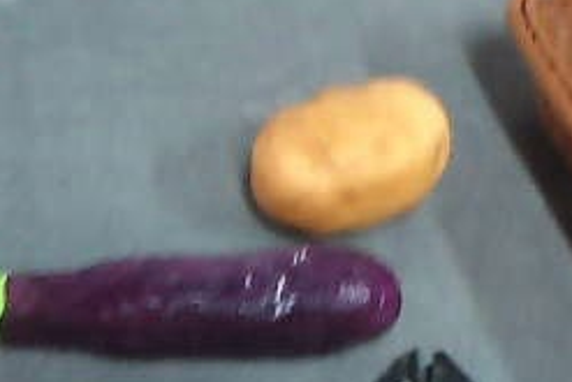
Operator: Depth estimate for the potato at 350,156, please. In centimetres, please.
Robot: It's roughly 43.0 centimetres from the lens.
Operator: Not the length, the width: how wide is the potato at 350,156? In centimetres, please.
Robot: Around 5.9 centimetres across.
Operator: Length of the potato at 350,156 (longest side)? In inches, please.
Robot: I'd put the potato at 350,156 at 3.4 inches.
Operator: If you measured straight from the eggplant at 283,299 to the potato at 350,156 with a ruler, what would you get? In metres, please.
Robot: I'd say 0.072 metres.
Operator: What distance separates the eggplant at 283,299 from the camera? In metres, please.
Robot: It's 0.388 metres away.
